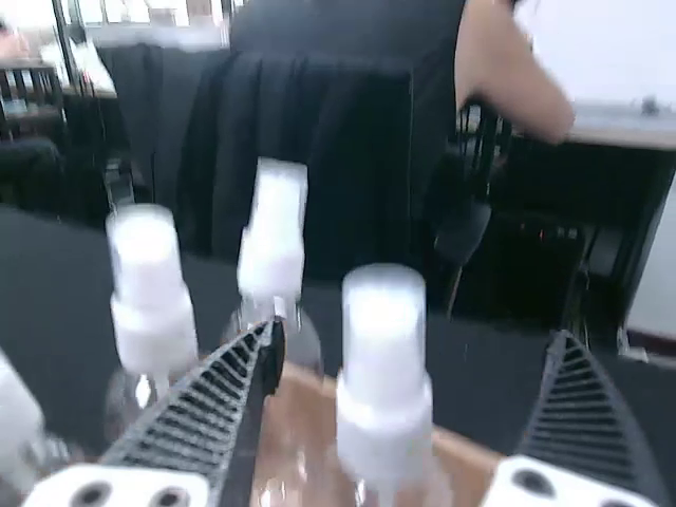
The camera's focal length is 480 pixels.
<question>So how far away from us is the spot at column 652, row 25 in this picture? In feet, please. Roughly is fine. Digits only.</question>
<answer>5</answer>
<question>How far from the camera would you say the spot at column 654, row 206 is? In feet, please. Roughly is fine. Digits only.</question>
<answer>5</answer>
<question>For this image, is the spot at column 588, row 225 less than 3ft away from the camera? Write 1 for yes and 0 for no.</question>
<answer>0</answer>
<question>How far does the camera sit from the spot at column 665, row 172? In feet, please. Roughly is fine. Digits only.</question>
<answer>5</answer>
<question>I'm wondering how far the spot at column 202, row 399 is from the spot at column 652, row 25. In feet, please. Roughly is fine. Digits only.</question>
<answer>6</answer>
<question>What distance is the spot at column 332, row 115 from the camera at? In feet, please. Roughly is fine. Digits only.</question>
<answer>2</answer>
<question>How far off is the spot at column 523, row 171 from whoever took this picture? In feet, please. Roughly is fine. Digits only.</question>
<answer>5</answer>
